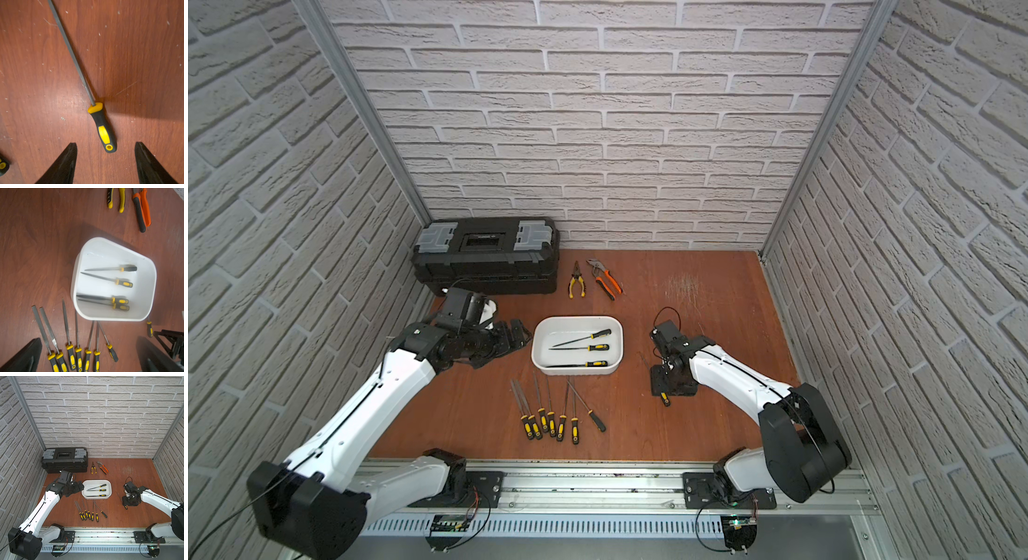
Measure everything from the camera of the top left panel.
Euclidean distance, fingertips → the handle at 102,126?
25 mm.
